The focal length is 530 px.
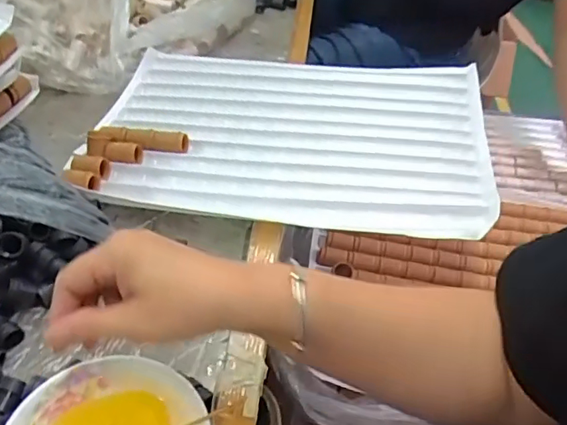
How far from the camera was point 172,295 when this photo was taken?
30.0cm

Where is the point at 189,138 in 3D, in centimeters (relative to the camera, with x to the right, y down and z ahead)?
(-10.9, -8.6, 60.9)

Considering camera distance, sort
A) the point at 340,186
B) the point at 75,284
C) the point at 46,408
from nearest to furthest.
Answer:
1. the point at 75,284
2. the point at 46,408
3. the point at 340,186

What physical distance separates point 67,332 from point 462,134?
47.3cm

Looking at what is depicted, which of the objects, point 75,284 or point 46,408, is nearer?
point 75,284

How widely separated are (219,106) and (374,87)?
7.88 inches

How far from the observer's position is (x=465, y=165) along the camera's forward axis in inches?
22.20

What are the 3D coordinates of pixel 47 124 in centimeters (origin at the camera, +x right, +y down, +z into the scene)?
(-28.9, -10.7, 63.8)

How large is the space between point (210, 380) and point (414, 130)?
14.57 inches

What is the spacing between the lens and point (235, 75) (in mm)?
706

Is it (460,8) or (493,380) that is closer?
(493,380)

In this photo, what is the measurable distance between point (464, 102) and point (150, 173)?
388 millimetres

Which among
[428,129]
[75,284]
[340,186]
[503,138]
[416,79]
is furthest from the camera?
[503,138]

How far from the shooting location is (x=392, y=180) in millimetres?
546

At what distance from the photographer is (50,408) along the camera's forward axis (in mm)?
359

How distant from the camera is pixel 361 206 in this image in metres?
0.512

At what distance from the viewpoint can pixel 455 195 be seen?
0.519 m

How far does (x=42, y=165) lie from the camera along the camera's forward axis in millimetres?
496

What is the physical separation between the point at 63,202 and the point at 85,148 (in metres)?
0.138

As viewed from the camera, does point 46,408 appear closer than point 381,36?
Yes

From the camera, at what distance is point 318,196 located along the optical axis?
1.726 feet

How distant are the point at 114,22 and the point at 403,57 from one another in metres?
0.617

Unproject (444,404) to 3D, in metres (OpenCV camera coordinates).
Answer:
(0.102, 0.122, 0.339)
